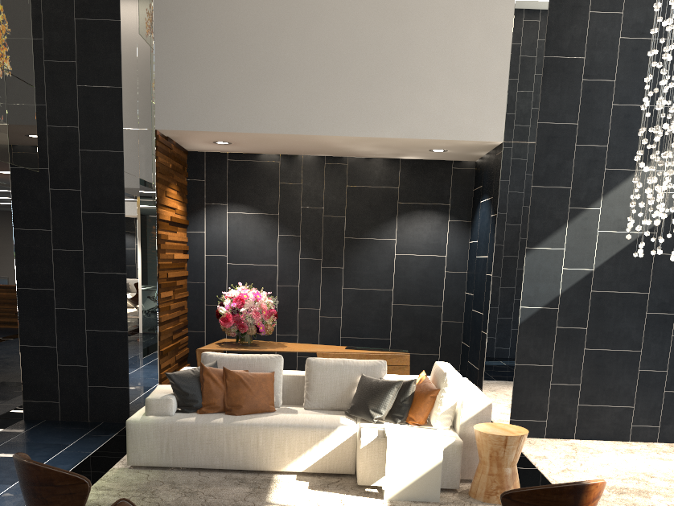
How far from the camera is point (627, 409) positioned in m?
6.75

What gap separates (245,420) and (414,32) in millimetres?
3804

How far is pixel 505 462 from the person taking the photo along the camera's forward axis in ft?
15.7

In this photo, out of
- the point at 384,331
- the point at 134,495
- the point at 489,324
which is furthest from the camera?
the point at 384,331

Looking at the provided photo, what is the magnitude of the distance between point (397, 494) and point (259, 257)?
3.94 meters

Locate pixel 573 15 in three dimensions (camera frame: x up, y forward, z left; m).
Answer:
(2.04, 6.78, -2.10)

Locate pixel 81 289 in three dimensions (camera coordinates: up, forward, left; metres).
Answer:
(-0.35, 6.76, 2.47)

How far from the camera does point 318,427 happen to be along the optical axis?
17.2 ft

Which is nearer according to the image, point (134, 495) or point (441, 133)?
point (134, 495)

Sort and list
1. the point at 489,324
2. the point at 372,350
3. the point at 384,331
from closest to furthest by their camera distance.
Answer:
the point at 489,324
the point at 372,350
the point at 384,331

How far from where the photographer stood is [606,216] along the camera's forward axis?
6766 mm

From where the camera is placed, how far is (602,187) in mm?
6770

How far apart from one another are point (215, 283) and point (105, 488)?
358 centimetres

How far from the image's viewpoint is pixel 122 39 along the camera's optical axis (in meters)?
6.78

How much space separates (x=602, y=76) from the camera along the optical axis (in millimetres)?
6778

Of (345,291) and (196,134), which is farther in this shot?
(345,291)

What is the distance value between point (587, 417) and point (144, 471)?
4.30 metres

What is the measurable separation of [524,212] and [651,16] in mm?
1960

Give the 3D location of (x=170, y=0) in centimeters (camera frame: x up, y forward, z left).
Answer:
(219, 679, 149)

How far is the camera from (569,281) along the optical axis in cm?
676

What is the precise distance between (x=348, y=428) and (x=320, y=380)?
26.7 inches

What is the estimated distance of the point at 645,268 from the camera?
6762 mm

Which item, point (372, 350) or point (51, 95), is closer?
point (51, 95)
